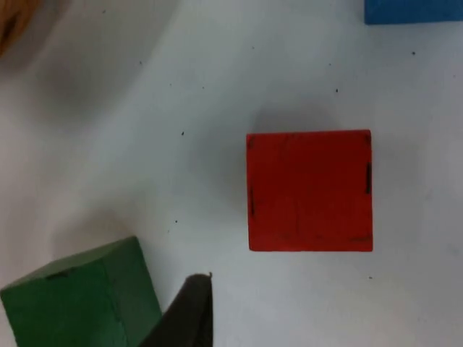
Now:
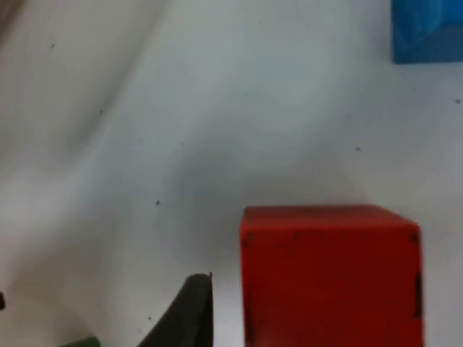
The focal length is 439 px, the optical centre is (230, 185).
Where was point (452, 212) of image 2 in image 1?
[408, 140]
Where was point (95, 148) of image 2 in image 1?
[135, 90]
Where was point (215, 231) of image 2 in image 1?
[227, 155]
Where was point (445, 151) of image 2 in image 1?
[403, 93]
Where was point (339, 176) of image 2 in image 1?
[323, 112]
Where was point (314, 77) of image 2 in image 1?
[305, 36]
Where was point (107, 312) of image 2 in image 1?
[144, 217]
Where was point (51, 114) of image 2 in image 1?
[102, 64]
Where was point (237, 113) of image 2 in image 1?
[245, 63]
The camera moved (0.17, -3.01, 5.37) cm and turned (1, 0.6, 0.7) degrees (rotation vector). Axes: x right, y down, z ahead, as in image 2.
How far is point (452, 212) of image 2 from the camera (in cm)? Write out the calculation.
Match in image 1: (408, 140)
Lens distortion: small
Without the rotation = (408, 140) rotated by (-1, -0.6, -0.7) degrees = (402, 146)
Parallax in y = 146 - 212 = -66 px
Pixels from centre = 146 - 185 = -39 px
Depth = (focal length * move down - pixels from centre * move ahead) / parallax = (439 * (-3.01) - (-39) * 5.37) / (-66) = (-1321.39 - (-209.43)) / (-66) = -1111.96 / (-66) = 16.8 cm
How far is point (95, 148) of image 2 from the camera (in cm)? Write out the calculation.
Match in image 1: (135, 90)
Lens distortion: small
Without the rotation = (135, 90) rotated by (-1, -0.6, -0.7) degrees = (129, 99)
Parallax in y = 99 - 148 = -49 px
Pixels from centre = 99 - 185 = -86 px
Depth = (focal length * move down - pixels from centre * move ahead) / parallax = (439 * (-3.01) - (-86) * 5.37) / (-49) = (-1321.39 - (-461.82)) / (-49) = -859.57 / (-49) = 17.5 cm
